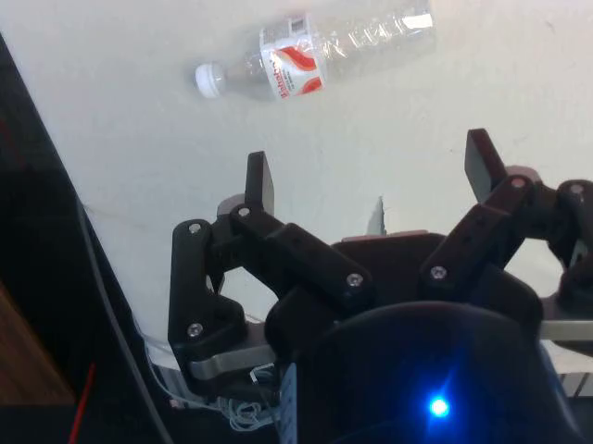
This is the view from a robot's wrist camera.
Operator: If this photo were mirrored horizontally, which would appear on the left, the bottle at (308, 51) or the white cap at (210, 82)?
Robot: the bottle
Operator: When the white cap at (210, 82) is pulled away from the bottle at (308, 51), which side of the white cap at (210, 82) goes first, right or left?
Robot: left
